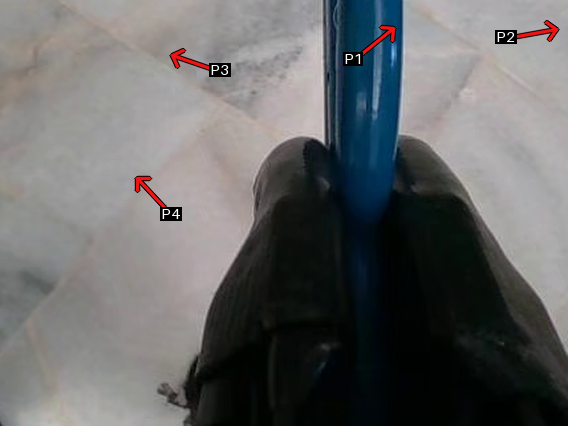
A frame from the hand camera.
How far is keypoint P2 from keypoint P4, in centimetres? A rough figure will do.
About 60 centimetres apart.
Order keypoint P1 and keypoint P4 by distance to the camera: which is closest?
Keypoint P1, I think.
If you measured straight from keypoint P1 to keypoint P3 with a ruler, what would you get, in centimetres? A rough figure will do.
~65 centimetres
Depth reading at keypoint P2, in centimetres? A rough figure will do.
Approximately 73 centimetres.
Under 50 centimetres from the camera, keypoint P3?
no
